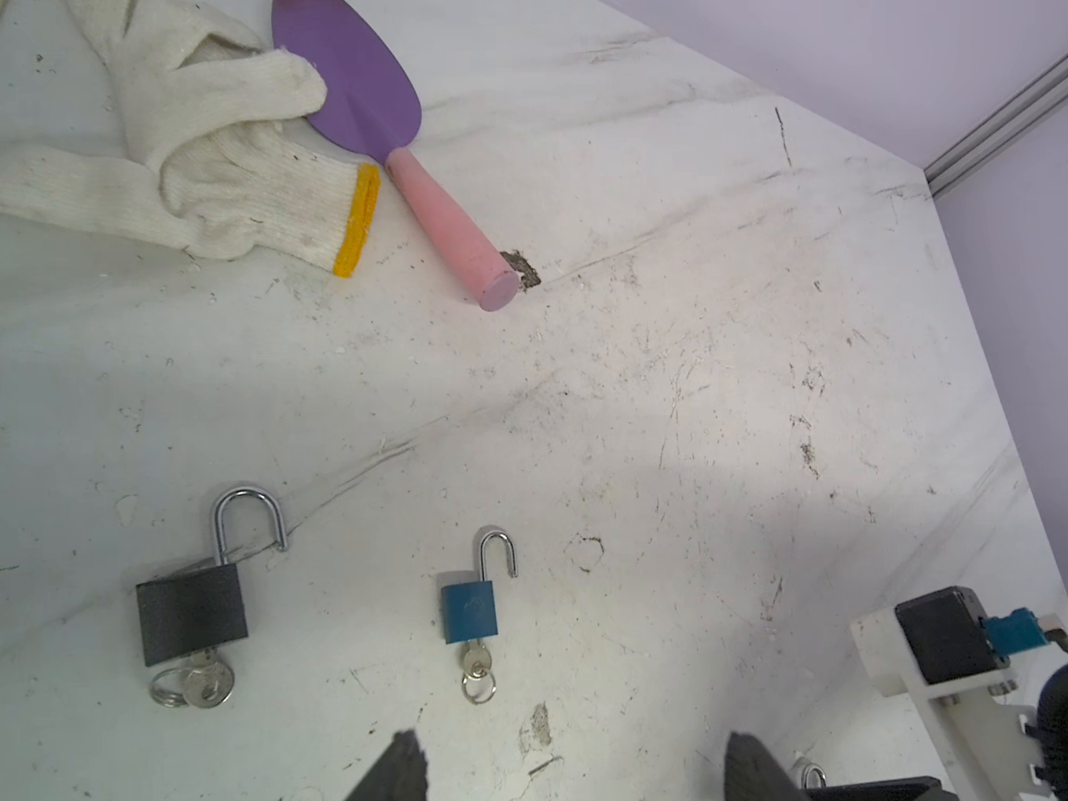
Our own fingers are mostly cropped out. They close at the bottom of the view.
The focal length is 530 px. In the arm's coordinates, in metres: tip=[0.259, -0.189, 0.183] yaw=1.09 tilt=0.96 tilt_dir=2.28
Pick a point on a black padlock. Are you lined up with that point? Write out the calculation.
Black padlock: at (192, 614)
Going straight down, the gripper lands at: (398, 733)
Error right in the image ≈ -0.082 m
Error up in the image ≈ 0.041 m
Image right, in the arm's axes = (cos(yaw), sin(yaw)) = (cos(1.09), sin(1.09)) = (0.462, 0.887)
Image up, in the arm's axes = (-sin(yaw), cos(yaw)) = (-0.887, 0.462)
Move = error right × image right + error up × image up = -0.082 × (0.462, 0.887) + 0.041 × (-0.887, 0.462) = (-0.074, -0.054) m
Target = tip + move = (0.259, -0.189) + (-0.074, -0.054) = (0.185, -0.243) m
Distance to move = √((-0.074)² + (-0.054)²) = 0.092 m
Lined up (within 0.02 m)? 0.092 ≥ 0.02, so no
